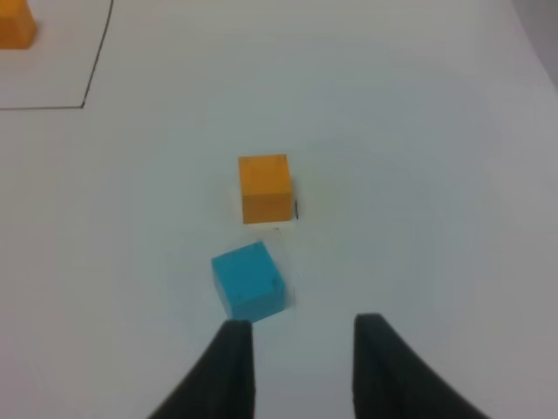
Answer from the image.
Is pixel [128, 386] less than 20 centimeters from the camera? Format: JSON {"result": false}
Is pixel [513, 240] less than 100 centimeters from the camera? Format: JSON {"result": true}
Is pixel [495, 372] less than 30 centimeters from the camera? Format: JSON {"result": false}
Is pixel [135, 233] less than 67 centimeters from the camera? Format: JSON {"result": true}
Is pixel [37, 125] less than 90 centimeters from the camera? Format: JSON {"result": true}
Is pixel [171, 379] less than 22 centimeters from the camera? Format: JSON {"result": false}
